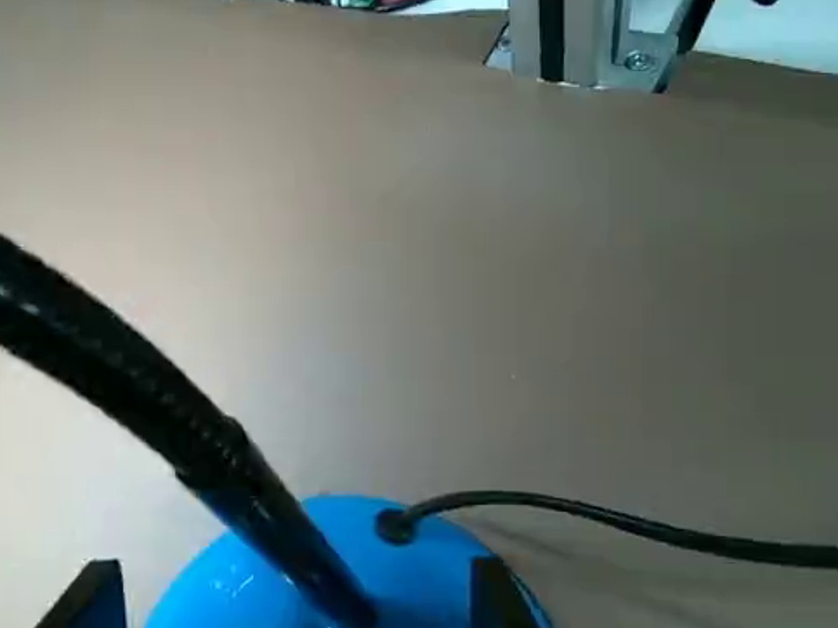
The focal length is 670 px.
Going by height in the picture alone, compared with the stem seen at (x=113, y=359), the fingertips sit lower.
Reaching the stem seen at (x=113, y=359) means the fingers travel 1.5 cm left, 6.1 cm up and 7.7 cm back.
